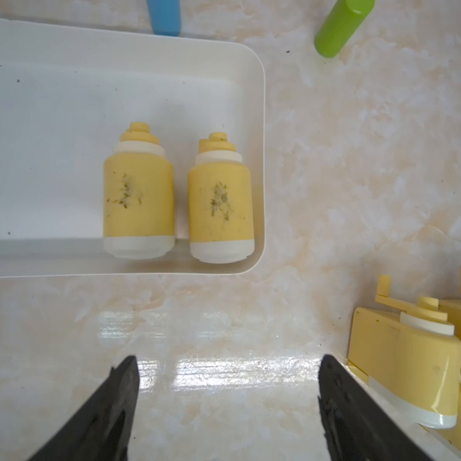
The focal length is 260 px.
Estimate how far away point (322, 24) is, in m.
0.28
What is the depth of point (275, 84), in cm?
26.9
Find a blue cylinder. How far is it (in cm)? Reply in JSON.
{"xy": [164, 21], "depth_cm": 23.8}
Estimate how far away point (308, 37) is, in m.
0.28
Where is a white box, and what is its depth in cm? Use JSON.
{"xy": [25, 97], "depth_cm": 23.5}
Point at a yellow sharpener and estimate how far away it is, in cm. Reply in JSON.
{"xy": [405, 348], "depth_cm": 19.8}
